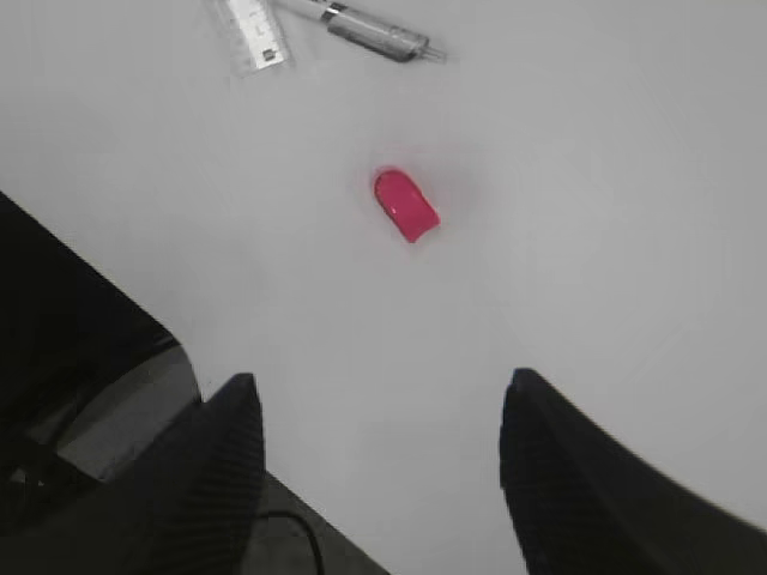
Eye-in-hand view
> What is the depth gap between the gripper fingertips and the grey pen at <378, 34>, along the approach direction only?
208 mm
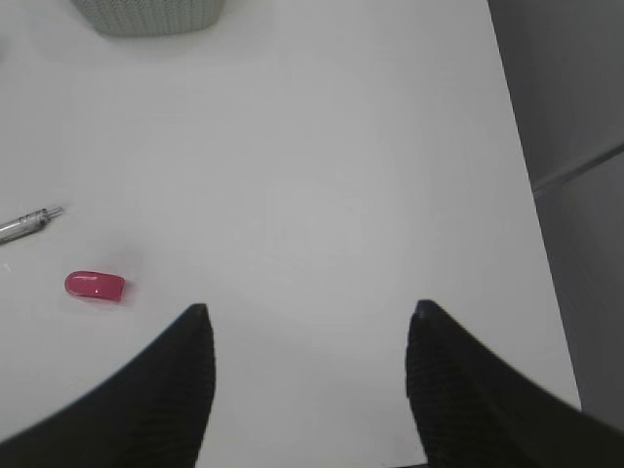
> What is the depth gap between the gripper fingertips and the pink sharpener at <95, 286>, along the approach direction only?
205 mm
